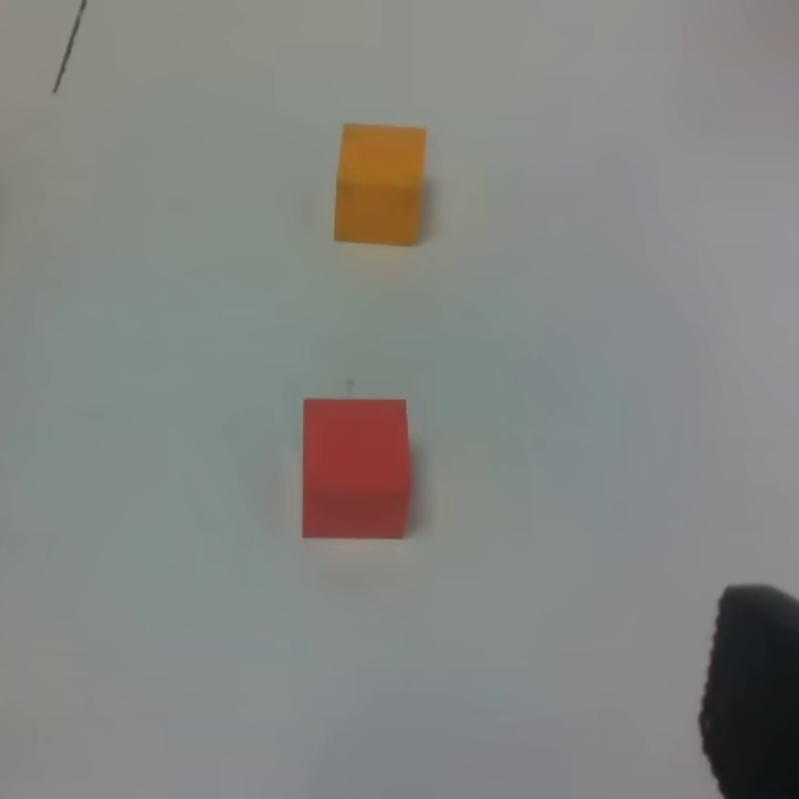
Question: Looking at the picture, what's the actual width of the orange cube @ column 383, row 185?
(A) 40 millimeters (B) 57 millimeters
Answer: A

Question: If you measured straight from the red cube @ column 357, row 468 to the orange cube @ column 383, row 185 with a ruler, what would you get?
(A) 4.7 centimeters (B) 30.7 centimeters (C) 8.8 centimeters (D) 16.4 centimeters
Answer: D

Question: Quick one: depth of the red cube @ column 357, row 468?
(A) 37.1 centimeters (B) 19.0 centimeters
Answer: A

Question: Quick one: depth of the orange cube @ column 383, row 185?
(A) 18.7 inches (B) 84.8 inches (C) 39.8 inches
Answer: A

